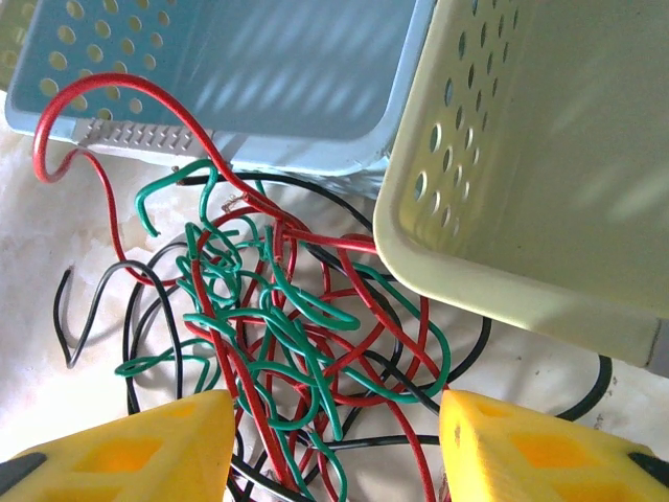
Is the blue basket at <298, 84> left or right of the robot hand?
Left

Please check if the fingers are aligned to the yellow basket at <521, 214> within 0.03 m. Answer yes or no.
No

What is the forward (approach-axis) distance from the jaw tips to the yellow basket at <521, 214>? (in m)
0.090 m

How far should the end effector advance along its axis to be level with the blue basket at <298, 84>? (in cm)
18.1 cm

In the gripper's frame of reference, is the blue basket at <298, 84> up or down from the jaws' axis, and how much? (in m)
0.059 m up

